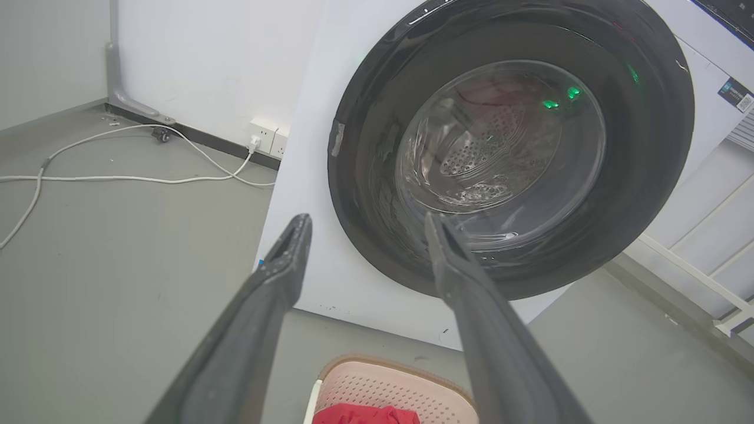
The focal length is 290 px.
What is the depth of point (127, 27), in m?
0.861
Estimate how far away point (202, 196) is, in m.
0.863
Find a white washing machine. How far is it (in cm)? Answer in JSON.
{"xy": [496, 112], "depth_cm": 42.5}
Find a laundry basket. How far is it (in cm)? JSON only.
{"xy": [362, 380], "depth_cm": 48.8}
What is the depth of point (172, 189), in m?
0.840
